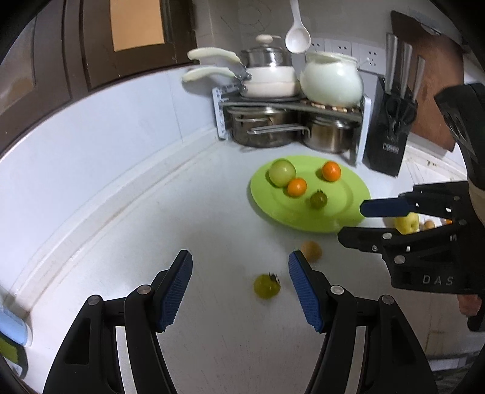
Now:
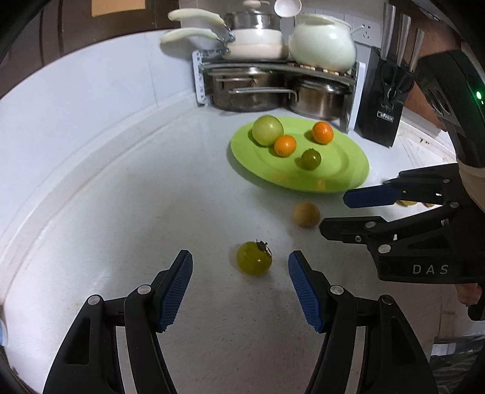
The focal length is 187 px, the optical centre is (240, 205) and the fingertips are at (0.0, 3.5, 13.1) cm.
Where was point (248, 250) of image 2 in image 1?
[262, 280]
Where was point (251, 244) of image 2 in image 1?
[265, 276]
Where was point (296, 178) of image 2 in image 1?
[305, 218]
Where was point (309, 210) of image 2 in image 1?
[313, 248]
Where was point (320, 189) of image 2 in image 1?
[324, 229]
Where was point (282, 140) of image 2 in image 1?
[294, 183]
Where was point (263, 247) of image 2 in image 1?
[274, 278]
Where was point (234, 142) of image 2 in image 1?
[253, 183]
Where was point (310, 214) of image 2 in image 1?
[314, 251]
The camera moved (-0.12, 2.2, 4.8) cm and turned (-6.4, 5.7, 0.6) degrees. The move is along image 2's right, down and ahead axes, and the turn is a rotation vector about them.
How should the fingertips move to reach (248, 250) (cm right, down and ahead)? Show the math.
In image 1: (262, 280)
Lens distortion: small
Corrected for the turn = (262, 280) rotated by (6.4, -5.7, -0.6) degrees = (243, 256)
Parallax in y = 256 - 250 = 6 px, too small to triangulate
Estimated depth ≈ 14.6 cm
Right of the camera = (x - centre x) × depth / focal length = (248 - 240) × 14.6 / 187 = 0.6 cm
Down from the camera = (y - centre y) × depth / focal length = (250 - 205) × 14.6 / 187 = 3.5 cm
Offset = (right, down, depth) - fingertips = (0.6, 3.5, 14.6) - (0.0, 3.5, 13.1) = (0.6, 0.0, 1.5) cm
Between the fingers? maybe
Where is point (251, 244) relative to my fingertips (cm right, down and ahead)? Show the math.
In image 1: (265, 276)
Lens distortion: small
Corrected for the turn = (265, 276) rotated by (6.4, -5.7, -0.6) degrees = (246, 252)
Parallax in y = 252 - 244 = 8 px, too small to triangulate
Estimated depth ≈ 15.0 cm
Right of the camera = (x - centre x) × depth / focal length = (251 - 240) × 15.0 / 187 = 0.9 cm
Down from the camera = (y - centre y) × depth / focal length = (244 - 205) × 15.0 / 187 = 3.1 cm
Offset = (right, down, depth) - fingertips = (0.9, 3.1, 15.0) - (0.0, 3.5, 13.1) = (0.9, -0.4, 1.9) cm
Between the fingers? no
